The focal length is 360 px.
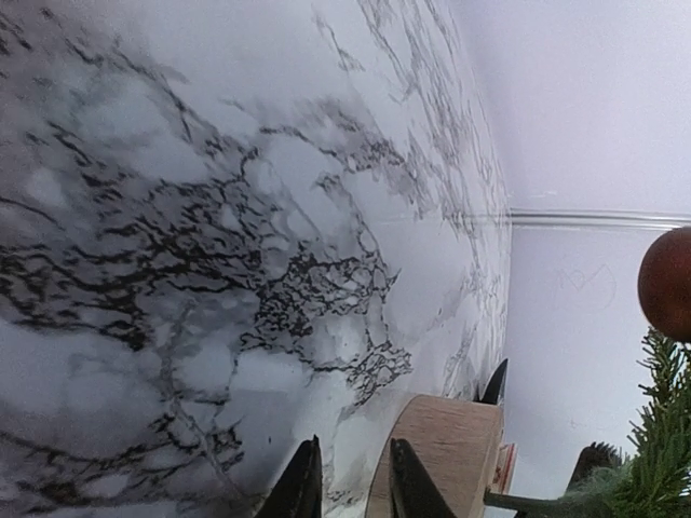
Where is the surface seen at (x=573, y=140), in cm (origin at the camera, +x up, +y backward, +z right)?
(19.9, -48.4, 35.2)

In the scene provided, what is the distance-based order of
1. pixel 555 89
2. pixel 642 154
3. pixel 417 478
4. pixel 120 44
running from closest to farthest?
pixel 120 44
pixel 417 478
pixel 555 89
pixel 642 154

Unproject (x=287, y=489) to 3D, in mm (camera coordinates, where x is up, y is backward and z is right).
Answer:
(-48, -67, -14)

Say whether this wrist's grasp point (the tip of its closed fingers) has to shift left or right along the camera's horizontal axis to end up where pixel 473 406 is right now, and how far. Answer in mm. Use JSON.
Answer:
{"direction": "right", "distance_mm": 64}

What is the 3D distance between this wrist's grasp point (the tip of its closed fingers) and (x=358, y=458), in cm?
5.3

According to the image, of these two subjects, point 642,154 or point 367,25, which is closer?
point 367,25

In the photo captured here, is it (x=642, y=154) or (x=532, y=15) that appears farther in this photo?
(x=642, y=154)

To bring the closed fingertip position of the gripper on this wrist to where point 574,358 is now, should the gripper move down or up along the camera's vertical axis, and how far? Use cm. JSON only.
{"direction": "down", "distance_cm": 14.4}

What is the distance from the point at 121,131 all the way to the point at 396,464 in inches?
3.63

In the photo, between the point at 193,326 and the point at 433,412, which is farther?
the point at 433,412

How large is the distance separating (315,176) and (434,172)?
12.7 centimetres

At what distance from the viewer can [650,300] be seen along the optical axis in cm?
10.9

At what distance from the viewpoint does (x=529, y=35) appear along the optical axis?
0.321 meters

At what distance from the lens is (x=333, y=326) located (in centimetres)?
11.9

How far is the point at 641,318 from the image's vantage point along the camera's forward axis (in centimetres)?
60.6

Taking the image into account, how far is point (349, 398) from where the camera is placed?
0.424ft

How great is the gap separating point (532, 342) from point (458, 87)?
620 mm

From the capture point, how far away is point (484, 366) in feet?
1.422

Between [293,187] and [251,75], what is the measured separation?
0.033 m

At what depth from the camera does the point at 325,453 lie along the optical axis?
4.55 inches

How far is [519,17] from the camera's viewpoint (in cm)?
30.2

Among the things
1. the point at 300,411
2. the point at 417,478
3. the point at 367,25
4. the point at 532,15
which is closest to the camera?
the point at 417,478

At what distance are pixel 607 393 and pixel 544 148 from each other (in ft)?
1.690

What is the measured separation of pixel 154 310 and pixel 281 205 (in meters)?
0.045

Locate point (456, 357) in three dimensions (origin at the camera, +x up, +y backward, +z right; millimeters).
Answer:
(-74, -282, 84)

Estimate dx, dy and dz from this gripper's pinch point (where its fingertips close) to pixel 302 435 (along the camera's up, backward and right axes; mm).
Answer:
(0, -12, -16)

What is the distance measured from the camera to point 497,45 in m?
0.351
